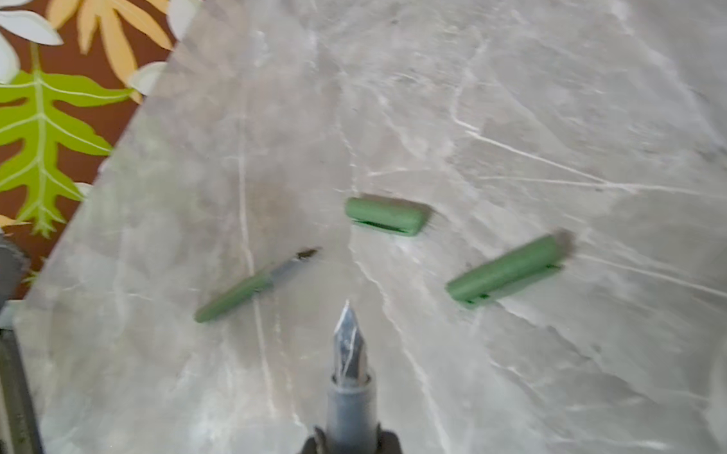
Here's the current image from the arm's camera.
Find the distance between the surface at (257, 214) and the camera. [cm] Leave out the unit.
35.8
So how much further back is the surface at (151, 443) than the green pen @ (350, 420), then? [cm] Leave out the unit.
24.5
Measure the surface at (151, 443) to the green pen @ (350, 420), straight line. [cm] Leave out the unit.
31.8
